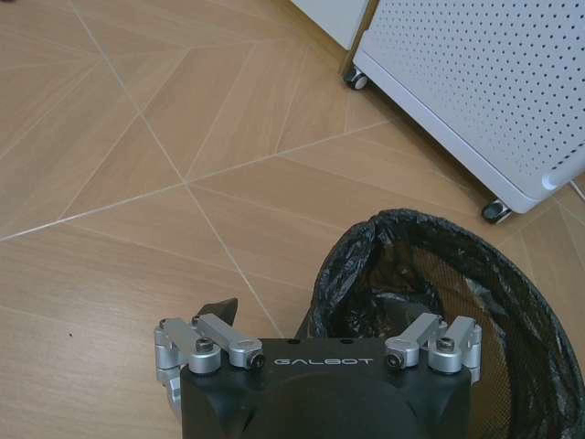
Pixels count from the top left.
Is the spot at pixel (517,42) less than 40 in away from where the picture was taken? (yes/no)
Yes.

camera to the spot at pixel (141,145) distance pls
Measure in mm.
~659 mm.

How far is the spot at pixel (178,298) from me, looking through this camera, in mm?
~505 mm.

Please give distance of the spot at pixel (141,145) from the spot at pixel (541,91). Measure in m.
~0.71 m.

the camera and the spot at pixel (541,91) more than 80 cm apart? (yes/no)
No.

